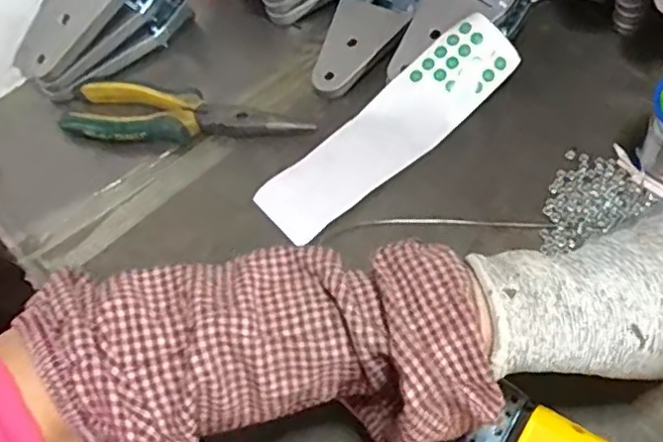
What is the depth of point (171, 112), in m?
0.482
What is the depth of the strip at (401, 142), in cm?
46.8
